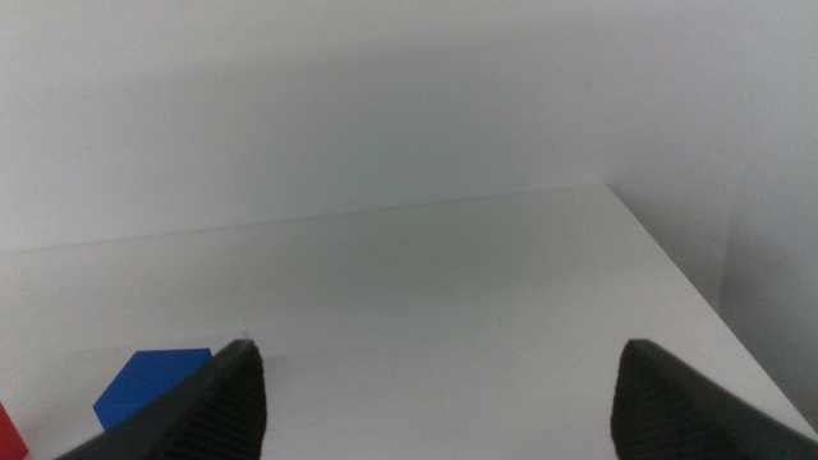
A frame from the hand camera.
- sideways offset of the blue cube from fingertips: 15.9 centimeters left.
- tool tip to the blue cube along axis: 20.1 centimeters.
